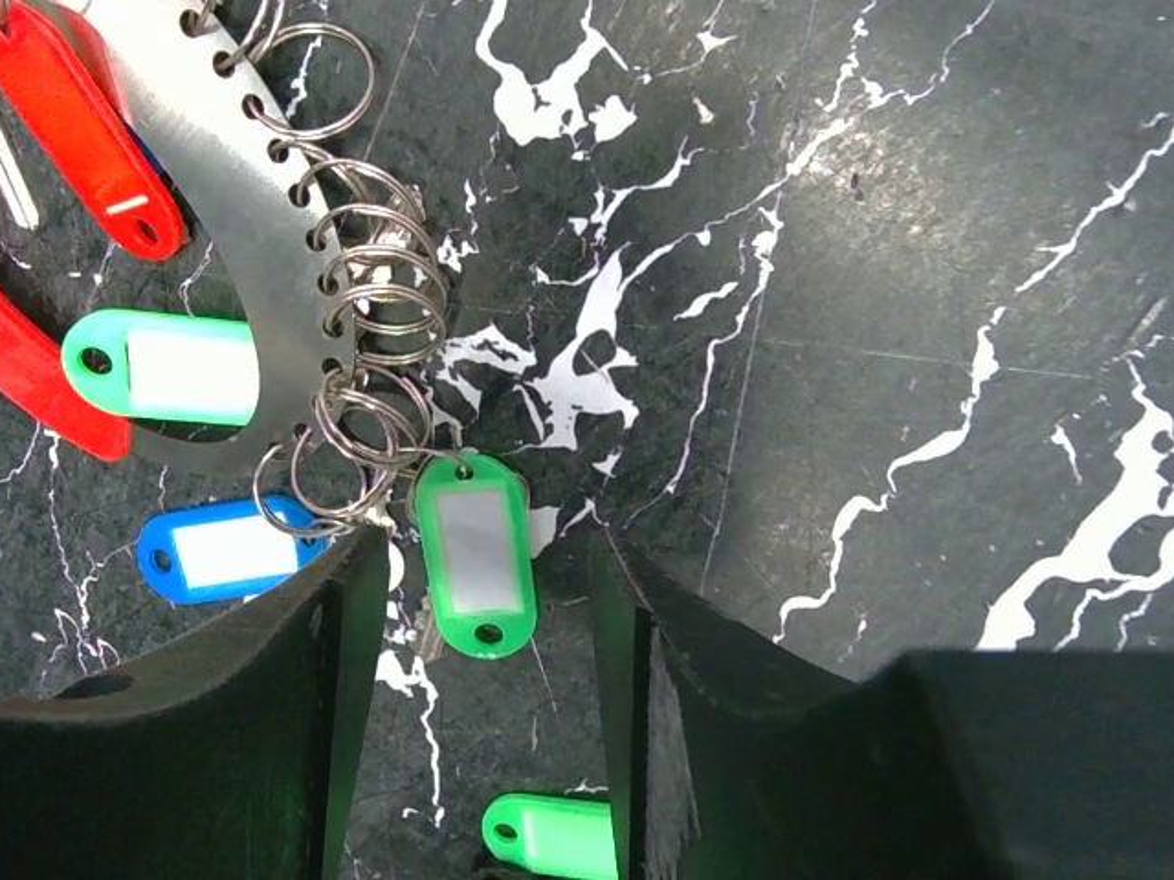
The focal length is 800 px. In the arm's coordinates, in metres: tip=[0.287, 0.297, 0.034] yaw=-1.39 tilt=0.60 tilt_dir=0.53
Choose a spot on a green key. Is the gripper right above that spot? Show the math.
Green key: at (474, 505)
Going straight down, the gripper lands at: (500, 517)
Error right in the picture ≈ -0.006 m
Error up in the picture ≈ 0.003 m
Picture right, in the arm's axes = (cos(yaw), sin(yaw)) = (cos(-1.39), sin(-1.39)) = (0.180, -0.984)
Picture up, in the arm's axes = (-sin(yaw), cos(yaw)) = (0.984, 0.180)
Move = error right · picture right + error up · picture up = -0.006 · (0.180, -0.984) + 0.003 · (0.984, 0.180) = (0.002, 0.006) m
New position = tip + move = (0.287, 0.297) + (0.002, 0.006) = (0.289, 0.303) m
Length of the move = √(0.002² + 0.006²) = 0.006 m
Lined up (within 0.02 m)? 0.006 < 0.02, so yes
